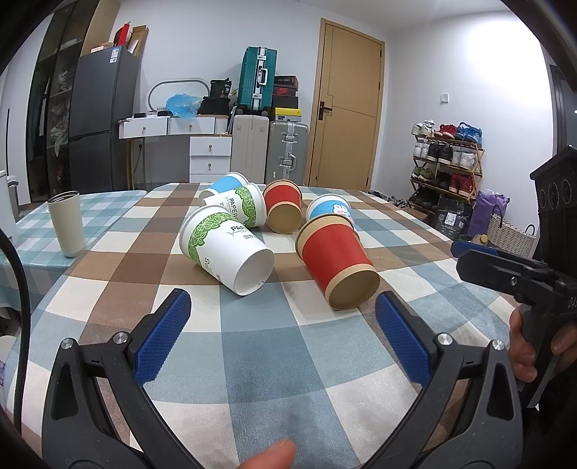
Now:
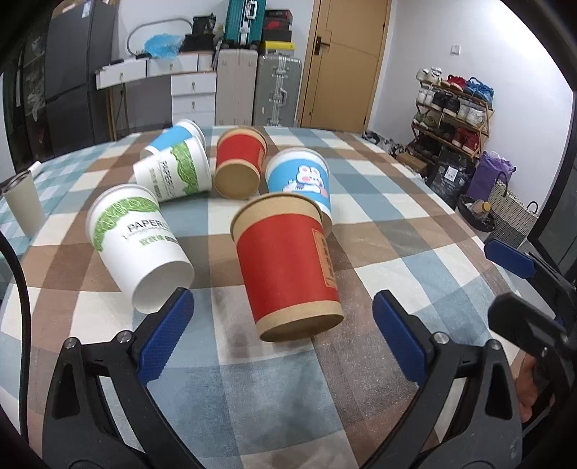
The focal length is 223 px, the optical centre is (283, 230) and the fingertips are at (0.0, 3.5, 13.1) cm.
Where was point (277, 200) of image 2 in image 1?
[328, 217]
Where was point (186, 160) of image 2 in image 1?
[248, 199]
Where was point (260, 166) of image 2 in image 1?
[300, 209]
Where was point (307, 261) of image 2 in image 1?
[354, 246]
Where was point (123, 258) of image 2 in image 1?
[228, 247]
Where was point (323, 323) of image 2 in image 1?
[365, 290]
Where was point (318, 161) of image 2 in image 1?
[344, 202]
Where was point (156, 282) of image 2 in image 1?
[248, 270]
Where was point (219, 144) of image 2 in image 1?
[266, 193]
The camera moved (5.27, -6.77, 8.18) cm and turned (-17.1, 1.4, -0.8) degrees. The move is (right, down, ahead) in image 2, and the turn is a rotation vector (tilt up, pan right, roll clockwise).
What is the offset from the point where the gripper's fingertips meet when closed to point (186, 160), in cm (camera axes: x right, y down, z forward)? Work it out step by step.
In image 1: (248, 199)
Lens distortion: too large to triangulate
Depth by eye ≈ 23.1 cm
Right of the camera ≈ -11.1 cm
Down from the camera ≈ -8.1 cm
Offset = (right, down, depth) - fingertips = (-11.1, -8.1, 23.1) - (0.0, 3.5, 13.1) = (-11.1, -11.6, 10.0) cm
Is that point where the fingertips would close? no
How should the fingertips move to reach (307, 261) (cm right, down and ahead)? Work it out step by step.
In image 1: (354, 246)
Lens distortion: small
Without the rotation = (354, 246) rotated by (17.1, -1.4, 0.8) degrees = (350, 180)
Parallax in y = 180 - 261 = -81 px
Pixels from centre = 180 - 230 = -50 px
Depth = (focal length · move down - pixels from centre · move ahead) / parallax = (223 · (-6.77) - (-50) · 8.18) / (-81) = (-1509.71 - (-409)) / (-81) = -1100.71 / (-81) = 13.6 cm
Right of the camera = (x - centre x) · depth / focal length = (307 - 283) · 13.6 / 223 = 1.5 cm
Down from the camera = (y - centre y) · depth / focal length = (261 - 230) · 13.6 / 223 = 1.9 cm
Offset = (right, down, depth) - fingertips = (1.5, 1.9, 13.6) - (0.0, 3.5, 13.1) = (1.5, -1.6, 0.5) cm
Is that point where the fingertips would close? maybe
